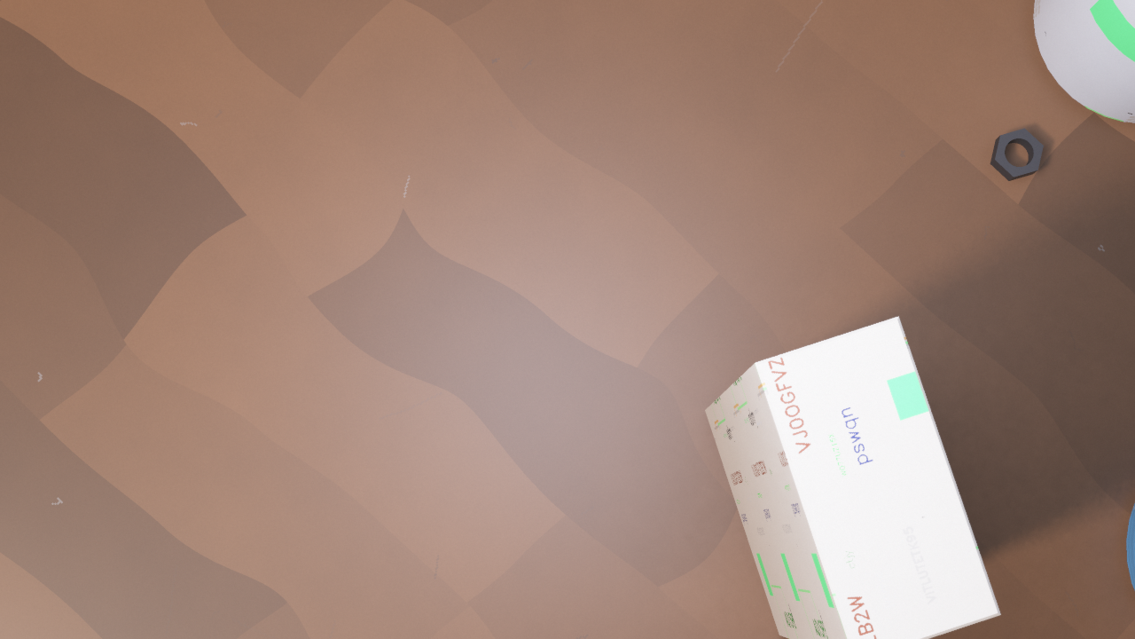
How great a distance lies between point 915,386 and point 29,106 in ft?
1.198

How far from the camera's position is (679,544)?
743 mm

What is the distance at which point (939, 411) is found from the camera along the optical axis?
2.458ft

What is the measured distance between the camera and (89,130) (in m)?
0.759

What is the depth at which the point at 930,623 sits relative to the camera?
0.553 metres

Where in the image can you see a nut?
(1028, 144)

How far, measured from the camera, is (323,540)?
74.3cm

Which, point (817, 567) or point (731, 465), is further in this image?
point (731, 465)

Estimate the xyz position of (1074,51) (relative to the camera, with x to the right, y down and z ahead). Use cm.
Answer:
(17.6, -9.3, 72.3)

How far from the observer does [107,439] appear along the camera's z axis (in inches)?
29.38

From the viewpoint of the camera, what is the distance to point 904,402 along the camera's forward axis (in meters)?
0.560

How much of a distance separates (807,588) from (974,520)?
6.16 inches

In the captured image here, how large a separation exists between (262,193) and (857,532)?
0.964ft

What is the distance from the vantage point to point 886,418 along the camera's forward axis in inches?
22.02

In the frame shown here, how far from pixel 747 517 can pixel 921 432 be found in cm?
16.9

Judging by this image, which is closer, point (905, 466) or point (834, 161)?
point (905, 466)

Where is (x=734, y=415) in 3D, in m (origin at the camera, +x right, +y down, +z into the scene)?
(0.053, 0.030, 0.655)
